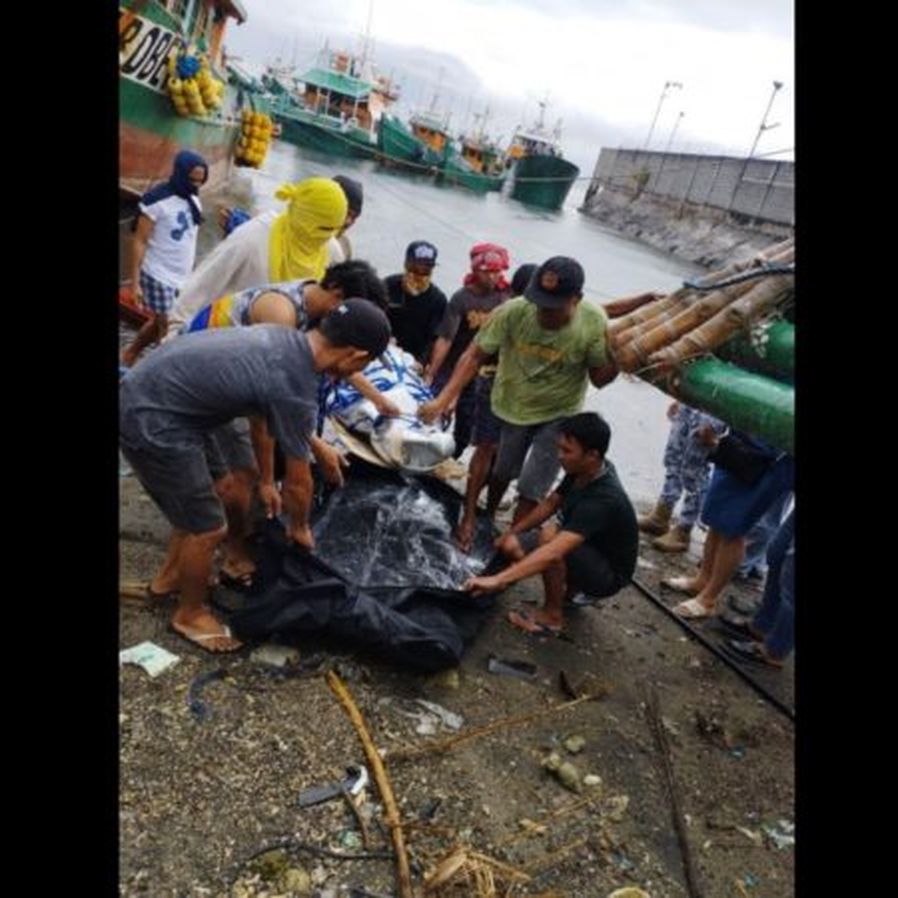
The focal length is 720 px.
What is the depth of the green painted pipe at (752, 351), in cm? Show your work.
Edges: (717, 352), (794, 351)
Actual size ~ 36.1 cm
Size in the image = sqrt((794 - 717)**2 + (352 - 351)**2) = 77 px
Distance from the camera = focal length * actual size / size in the image = 720 * 36.1 / 77 = 337.6 cm
